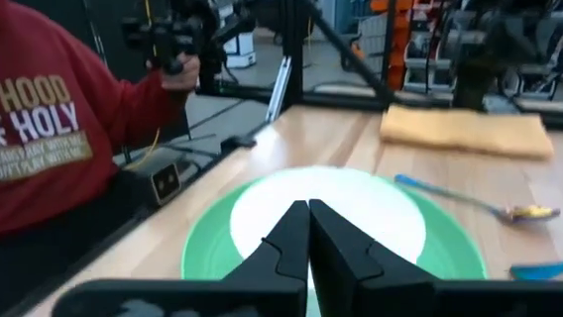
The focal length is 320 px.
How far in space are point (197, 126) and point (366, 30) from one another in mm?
1679

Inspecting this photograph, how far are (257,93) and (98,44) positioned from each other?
173.2cm

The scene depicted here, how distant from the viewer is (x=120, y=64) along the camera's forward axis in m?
2.122

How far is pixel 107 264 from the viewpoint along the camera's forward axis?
31.5 centimetres

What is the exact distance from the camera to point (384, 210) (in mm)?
272

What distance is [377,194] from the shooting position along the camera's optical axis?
292mm

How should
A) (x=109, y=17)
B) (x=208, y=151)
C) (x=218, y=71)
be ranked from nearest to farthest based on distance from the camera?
1. (x=218, y=71)
2. (x=109, y=17)
3. (x=208, y=151)

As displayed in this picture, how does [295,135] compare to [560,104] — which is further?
[560,104]

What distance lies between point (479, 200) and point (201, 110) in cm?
312.0

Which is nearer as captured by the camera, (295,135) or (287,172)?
(287,172)

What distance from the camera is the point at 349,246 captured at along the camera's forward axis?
0.235 feet

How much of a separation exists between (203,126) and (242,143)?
245.5cm

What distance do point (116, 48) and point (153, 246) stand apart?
2.146 metres

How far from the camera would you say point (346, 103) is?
0.703 metres

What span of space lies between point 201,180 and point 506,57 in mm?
436

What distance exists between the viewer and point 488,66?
1.865 ft

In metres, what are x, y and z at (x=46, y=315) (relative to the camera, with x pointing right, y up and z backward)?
(-0.200, -0.133, -0.266)

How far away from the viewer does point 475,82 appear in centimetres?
58.7

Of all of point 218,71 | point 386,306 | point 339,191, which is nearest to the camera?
point 386,306

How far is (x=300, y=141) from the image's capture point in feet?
1.872

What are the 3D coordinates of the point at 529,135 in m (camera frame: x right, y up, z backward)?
(0.387, 0.036, -0.504)

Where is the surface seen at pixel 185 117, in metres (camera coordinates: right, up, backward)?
(-0.792, 0.340, -2.637)

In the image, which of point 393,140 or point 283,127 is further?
point 283,127
